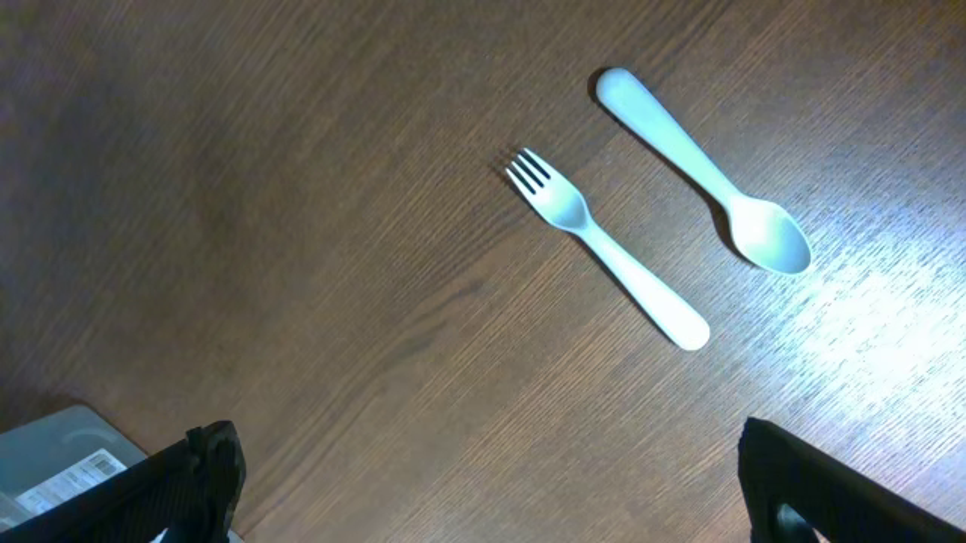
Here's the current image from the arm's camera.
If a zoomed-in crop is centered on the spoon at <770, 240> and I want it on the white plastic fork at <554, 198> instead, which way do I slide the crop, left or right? left
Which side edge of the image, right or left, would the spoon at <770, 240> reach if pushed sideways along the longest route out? left
